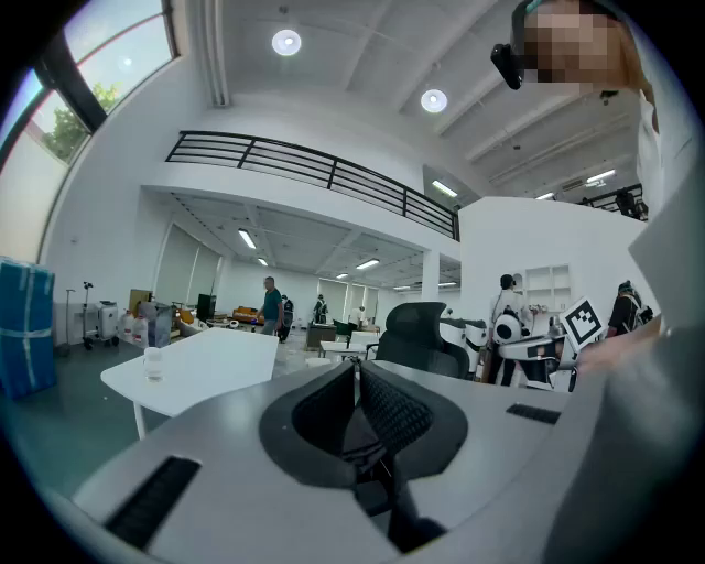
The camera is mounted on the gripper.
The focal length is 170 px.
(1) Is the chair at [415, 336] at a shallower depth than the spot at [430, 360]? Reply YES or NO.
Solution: NO
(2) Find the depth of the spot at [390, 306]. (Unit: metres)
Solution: Around 6.03 m
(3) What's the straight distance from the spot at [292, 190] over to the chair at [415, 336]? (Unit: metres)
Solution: Around 2.39 m
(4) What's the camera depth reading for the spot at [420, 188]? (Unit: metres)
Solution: Around 3.47 m
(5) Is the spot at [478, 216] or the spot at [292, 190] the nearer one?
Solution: The spot at [292, 190]
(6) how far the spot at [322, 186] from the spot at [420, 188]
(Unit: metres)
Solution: Around 2.37 m
